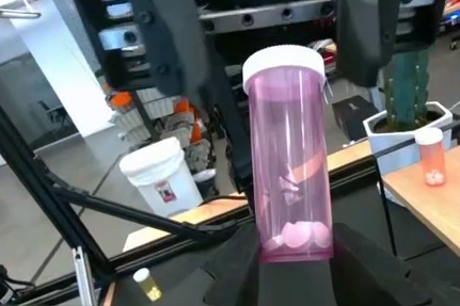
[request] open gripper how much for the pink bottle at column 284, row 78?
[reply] 0.023 metres
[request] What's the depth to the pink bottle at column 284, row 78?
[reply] 0.108 metres
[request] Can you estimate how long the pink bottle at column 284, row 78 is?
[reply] 0.067 metres
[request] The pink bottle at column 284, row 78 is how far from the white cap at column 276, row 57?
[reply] 0.008 metres
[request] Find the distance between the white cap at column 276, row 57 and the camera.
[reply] 0.110 metres
